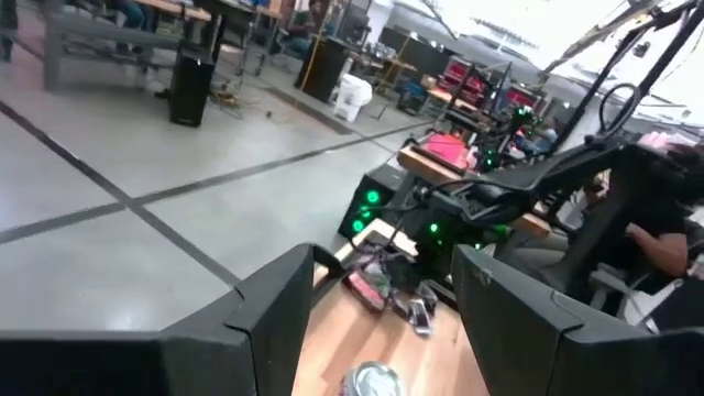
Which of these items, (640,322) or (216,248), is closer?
(216,248)

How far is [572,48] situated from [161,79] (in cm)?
509.2

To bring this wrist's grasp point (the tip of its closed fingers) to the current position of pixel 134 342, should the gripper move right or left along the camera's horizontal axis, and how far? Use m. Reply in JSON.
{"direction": "left", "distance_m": 0.031}

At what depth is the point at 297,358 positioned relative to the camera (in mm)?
91

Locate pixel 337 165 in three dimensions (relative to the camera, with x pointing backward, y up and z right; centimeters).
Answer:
(-378.9, 37.7, -18.1)

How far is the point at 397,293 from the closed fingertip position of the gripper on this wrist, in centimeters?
60.4

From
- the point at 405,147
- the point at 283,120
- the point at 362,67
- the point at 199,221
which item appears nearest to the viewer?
the point at 405,147

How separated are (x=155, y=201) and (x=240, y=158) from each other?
1018mm

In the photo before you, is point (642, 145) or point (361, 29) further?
point (361, 29)

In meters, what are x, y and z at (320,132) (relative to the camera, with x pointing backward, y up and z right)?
(-4.581, 0.879, -0.431)

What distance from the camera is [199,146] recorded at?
289.2 centimetres

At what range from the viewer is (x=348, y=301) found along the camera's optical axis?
2.002 feet

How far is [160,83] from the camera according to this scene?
358.0cm

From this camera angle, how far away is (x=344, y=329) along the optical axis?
21.66 inches

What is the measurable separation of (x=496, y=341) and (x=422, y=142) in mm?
2014

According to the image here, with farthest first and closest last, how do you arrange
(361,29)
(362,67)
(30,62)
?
(362,67), (361,29), (30,62)

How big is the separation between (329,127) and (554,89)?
3160 mm

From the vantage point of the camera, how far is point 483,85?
356.7 centimetres

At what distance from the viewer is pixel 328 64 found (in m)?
5.514

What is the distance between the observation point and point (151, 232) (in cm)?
183.2

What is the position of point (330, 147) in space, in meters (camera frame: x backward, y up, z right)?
(-4.231, 0.629, -0.281)

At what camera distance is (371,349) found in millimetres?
537

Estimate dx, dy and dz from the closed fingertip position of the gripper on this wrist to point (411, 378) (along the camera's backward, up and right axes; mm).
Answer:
(-410, -242, 74)

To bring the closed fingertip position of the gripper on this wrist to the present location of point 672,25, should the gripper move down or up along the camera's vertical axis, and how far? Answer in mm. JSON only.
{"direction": "up", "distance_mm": 798}

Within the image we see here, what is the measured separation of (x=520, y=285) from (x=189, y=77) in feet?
11.168

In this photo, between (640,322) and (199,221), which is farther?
(640,322)

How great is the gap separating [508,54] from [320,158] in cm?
338.5
